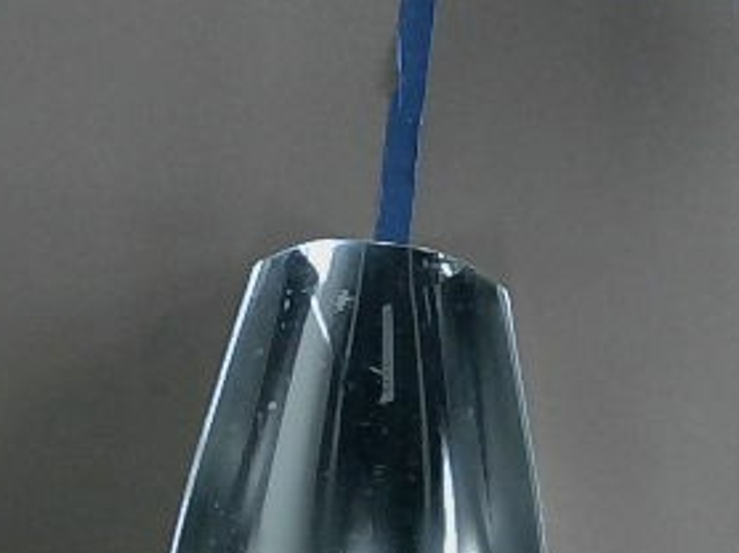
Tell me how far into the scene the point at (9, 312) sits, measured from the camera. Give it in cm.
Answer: 35.1 cm
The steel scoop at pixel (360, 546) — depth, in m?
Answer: 0.316 m
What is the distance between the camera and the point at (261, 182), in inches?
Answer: 14.0 in
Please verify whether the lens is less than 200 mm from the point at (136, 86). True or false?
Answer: false
